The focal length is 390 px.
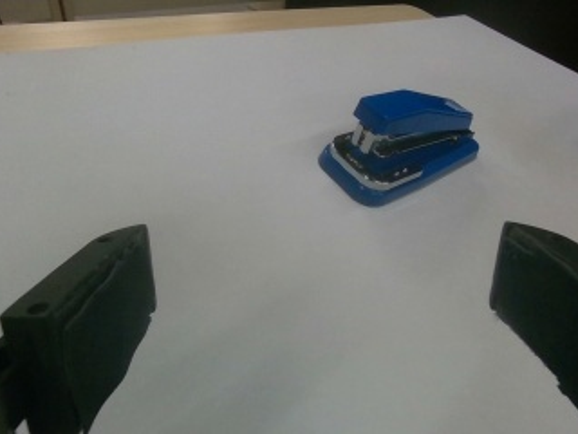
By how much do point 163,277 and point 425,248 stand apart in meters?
0.150

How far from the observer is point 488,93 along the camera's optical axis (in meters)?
0.409

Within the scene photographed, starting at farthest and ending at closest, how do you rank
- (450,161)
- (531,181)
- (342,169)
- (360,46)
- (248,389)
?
(360,46), (531,181), (450,161), (342,169), (248,389)

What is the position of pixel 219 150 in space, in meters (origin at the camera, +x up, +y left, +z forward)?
(0.044, 0.046, 0.260)

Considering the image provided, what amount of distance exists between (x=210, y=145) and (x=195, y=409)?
16.6cm

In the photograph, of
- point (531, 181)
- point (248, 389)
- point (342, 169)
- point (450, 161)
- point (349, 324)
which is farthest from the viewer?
point (531, 181)

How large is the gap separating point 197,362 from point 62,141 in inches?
6.44

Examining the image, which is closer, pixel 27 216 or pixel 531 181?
pixel 27 216

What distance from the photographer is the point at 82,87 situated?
0.908ft

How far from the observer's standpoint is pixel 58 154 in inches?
8.99

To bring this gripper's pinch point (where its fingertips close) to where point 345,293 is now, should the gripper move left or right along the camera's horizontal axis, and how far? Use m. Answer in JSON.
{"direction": "right", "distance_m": 0.021}

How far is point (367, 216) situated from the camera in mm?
245

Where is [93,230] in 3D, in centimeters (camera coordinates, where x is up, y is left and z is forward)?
(-0.7, 10.0, 19.8)

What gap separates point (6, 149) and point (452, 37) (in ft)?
1.657

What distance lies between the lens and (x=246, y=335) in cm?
17.6

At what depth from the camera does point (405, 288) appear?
212mm

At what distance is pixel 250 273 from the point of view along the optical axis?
0.198 meters

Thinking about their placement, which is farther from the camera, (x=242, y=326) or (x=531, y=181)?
(x=531, y=181)

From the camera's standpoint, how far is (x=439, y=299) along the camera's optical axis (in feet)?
0.694

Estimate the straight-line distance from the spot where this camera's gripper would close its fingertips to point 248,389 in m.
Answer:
0.082

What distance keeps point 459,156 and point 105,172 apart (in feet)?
0.807

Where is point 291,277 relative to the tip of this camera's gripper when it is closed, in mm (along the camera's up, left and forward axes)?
(-24, 7, 88)

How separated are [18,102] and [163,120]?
93mm

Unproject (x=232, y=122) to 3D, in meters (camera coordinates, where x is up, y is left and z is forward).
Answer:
(0.069, 0.042, 0.285)

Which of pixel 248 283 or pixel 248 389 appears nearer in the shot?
pixel 248 389

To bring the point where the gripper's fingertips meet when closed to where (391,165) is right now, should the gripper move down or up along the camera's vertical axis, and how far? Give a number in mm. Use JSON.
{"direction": "up", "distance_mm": 41}

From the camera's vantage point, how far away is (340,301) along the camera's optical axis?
0.651 feet
